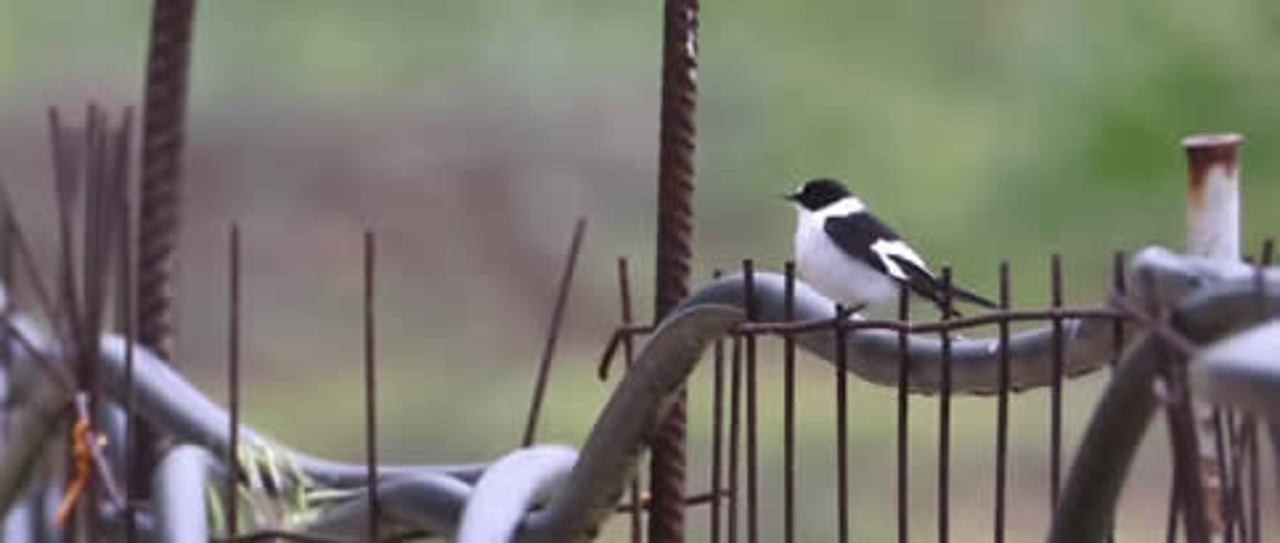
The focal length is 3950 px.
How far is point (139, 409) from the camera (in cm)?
171.3
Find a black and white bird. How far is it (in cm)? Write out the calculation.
Position in the image: (859, 252)
Edge pixels: (785, 197), (995, 305)
Size in the image = sqrt((995 - 785)^2 + (305 - 197)^2) = 236 px
True size ≈ 13.0 cm
Depth = focal length * true size / size in the image = 3950 * 13.0 / 236 = 217.6 cm
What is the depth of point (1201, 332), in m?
1.176
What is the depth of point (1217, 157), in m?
1.367
